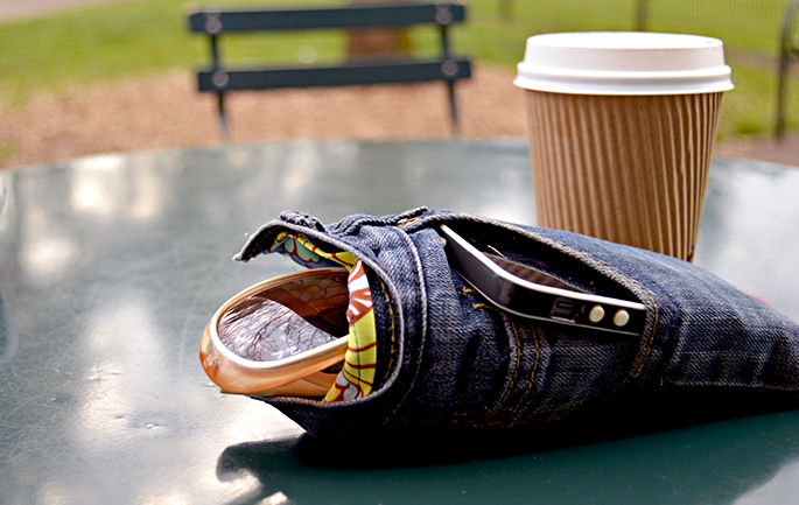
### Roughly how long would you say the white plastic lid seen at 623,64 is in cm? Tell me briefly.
About 8.2 cm.

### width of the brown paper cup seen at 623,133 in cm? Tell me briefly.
Looks like 8.9 cm.

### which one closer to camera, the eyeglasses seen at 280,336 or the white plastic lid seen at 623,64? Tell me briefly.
the eyeglasses

